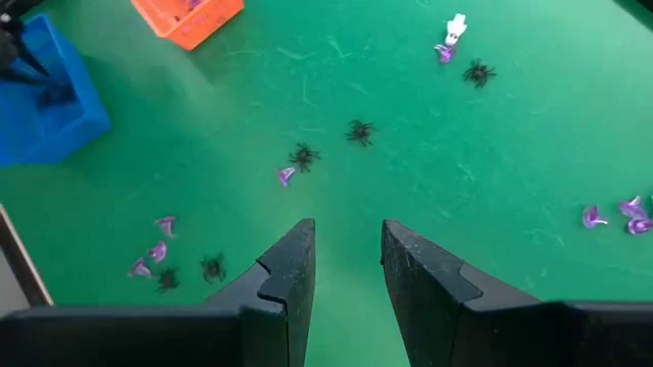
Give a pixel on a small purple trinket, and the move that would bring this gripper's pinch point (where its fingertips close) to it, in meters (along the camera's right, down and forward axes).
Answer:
(288, 175), offset (-0.051, -0.026, 0.258)

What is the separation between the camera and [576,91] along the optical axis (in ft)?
1.12

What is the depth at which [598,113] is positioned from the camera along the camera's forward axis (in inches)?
13.18

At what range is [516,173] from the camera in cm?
33.6

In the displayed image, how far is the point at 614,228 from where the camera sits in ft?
1.03

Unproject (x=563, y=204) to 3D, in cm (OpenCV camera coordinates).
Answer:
(23.7, 2.1, 32.5)

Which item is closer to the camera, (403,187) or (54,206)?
(403,187)

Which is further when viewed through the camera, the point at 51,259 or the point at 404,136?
the point at 51,259

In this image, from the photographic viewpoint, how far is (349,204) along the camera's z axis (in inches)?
13.91

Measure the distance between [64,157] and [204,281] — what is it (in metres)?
0.24

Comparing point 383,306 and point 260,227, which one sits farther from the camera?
point 260,227

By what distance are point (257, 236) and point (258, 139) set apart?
109mm

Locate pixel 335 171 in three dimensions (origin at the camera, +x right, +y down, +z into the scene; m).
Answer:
(0.011, -0.012, 0.361)

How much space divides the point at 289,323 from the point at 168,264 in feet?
1.17

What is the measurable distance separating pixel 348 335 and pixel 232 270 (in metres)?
0.14

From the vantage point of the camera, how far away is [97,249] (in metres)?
0.38

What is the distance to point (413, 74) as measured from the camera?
36.8 centimetres

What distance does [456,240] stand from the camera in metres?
0.33
